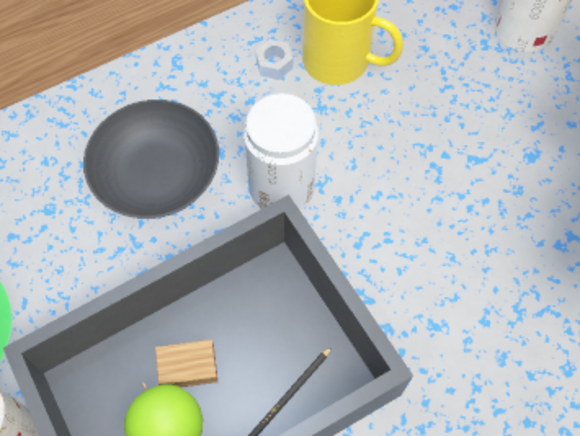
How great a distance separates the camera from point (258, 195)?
777mm

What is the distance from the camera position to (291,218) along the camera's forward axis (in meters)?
0.722

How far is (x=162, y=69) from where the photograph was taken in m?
0.888

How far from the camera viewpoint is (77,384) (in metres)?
0.723

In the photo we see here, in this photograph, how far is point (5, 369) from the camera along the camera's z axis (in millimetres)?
731

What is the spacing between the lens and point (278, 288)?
0.768m

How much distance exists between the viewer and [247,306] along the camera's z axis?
2.492 ft
